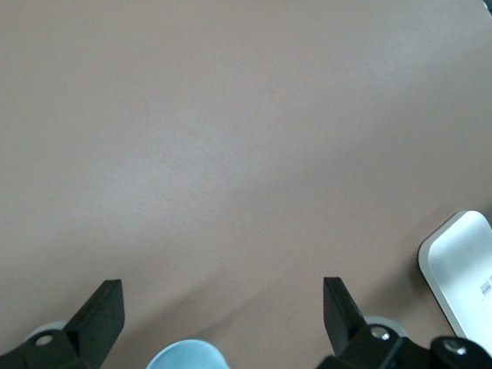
How much approach distance remains between the fingertips and the pale blue cup, in cm? 11.3 cm
How much higher or lower than the tool line is the pale blue cup, as seen by the wrist camera, in cm? down 12.1 cm
Say whether the arm needs to shift left or right to align with the pale blue cup. left
